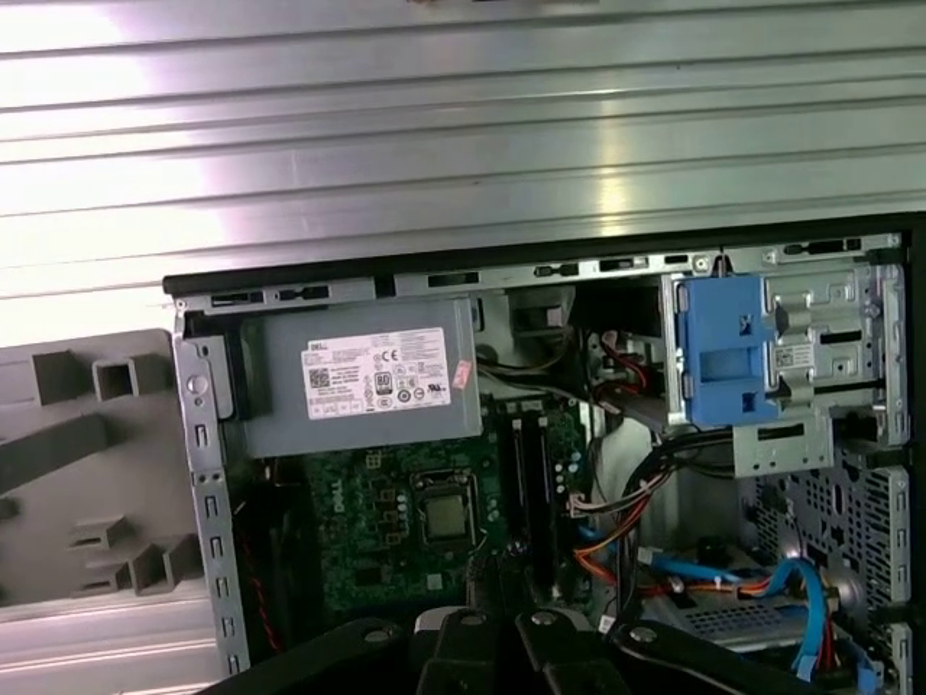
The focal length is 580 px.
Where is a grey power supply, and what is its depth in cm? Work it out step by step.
Pixel: (371, 375)
Edges: (248, 387), (474, 364)
Apparent span = √((474 - 248)² + (387 - 364)²) = 227 px
Real span ≈ 12.3 cm
Distance from the camera = focal length × real span / apparent span = 580 × 12.3 / 227 = 31.4 cm
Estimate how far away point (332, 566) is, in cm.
46.5
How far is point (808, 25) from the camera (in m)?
0.470
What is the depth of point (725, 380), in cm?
31.6
